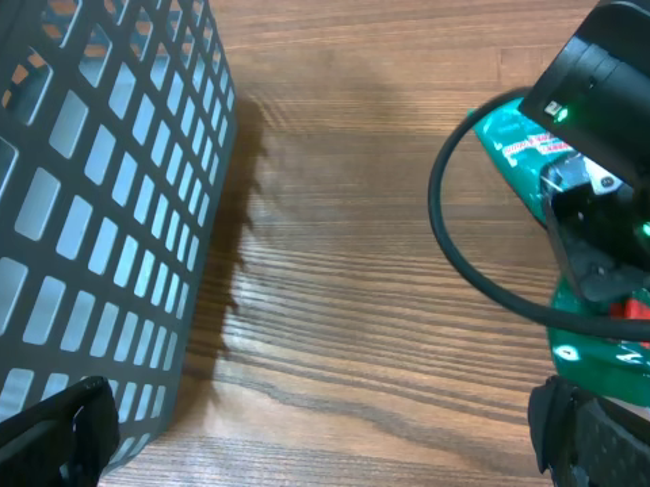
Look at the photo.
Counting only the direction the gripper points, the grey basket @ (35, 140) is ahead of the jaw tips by 9.1 centimetres.
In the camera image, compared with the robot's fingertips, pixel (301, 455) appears lower.
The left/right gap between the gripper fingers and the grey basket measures 10.9 centimetres to the left.
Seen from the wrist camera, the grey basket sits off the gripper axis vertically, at 3.6 centimetres up.
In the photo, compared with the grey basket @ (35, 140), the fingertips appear lower.
